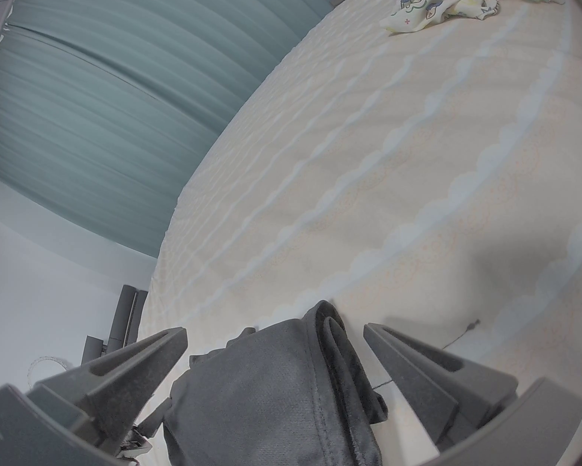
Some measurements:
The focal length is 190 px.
Pixel (179, 301) closer than 160 millimetres to the lens? -> nope
i need the depth for pixel (109, 275)
(Unit: millimeters) -> about 1471 millimetres
Which is farther out, pixel (192, 217) or pixel (208, 79)? -> pixel (208, 79)
Find the distance between pixel (170, 274) and the camera. (Unit: millimeters) -> about 518 millimetres
depth of pixel (271, 96)
(Unit: millimeters) -> about 535 millimetres
What's the depth of pixel (230, 248) in this frame (millimeters)? -> about 287 millimetres
